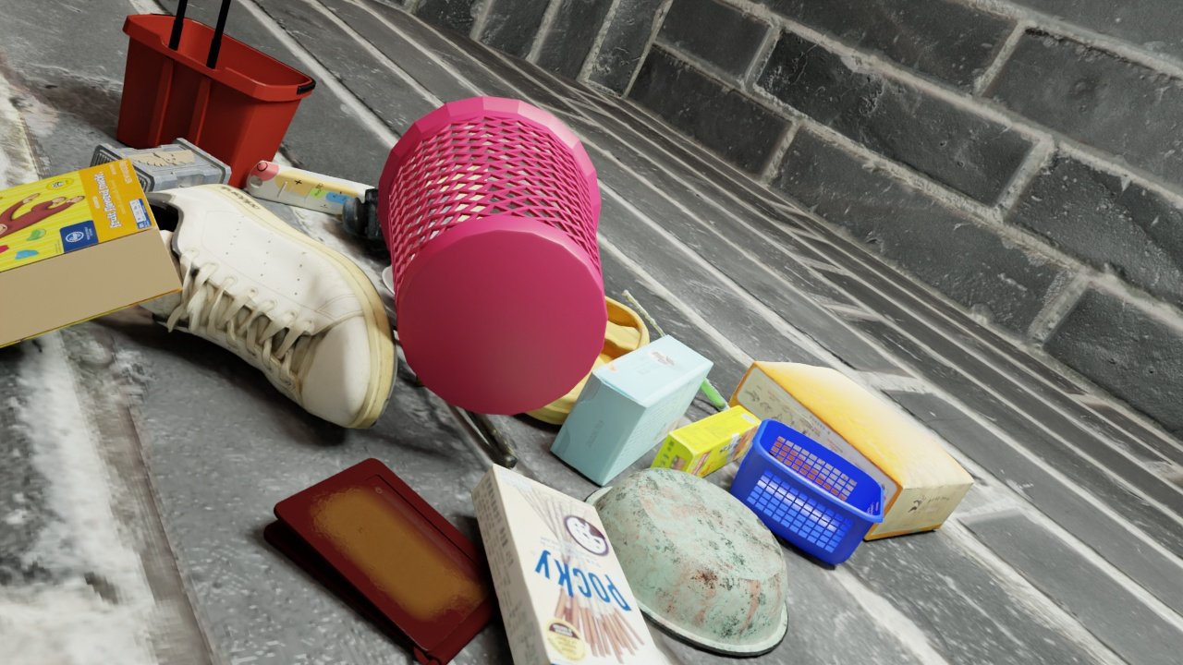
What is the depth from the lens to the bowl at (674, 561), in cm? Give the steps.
Edges: (655, 468), (749, 655)
True size across the view ≈ 14.0 cm
Size in pixels = √((749 - 655)² + (655 - 468)²) = 209 px
Focal length ≈ 850 px
Depth = focal length · true size / size in pixels = 850 · 14.0 / 209 = 56.9 cm
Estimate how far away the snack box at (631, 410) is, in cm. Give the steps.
Edges: (673, 337), (581, 475)
True size across the view ≈ 13.3 cm
Size in pixels = √((673 - 581)² + (475 - 337)²) = 166 px
Depth = focal length · true size / size in pixels = 850 · 13.3 / 166 = 68.1 cm
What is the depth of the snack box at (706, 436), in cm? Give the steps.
Edges: (651, 466), (761, 422)
True size across the view ≈ 10.0 cm
Size in pixels = √((761 - 651)² + (466 - 422)²) = 118 px
Depth = focal length · true size / size in pixels = 850 · 10.0 / 118 = 72.0 cm
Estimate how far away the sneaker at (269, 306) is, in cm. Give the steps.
Edges: (149, 203), (395, 350)
True size across the view ≈ 17.9 cm
Size in pixels = √((395 - 149)² + (350 - 203)²) = 287 px
Depth = focal length · true size / size in pixels = 850 · 17.9 / 287 = 53.0 cm
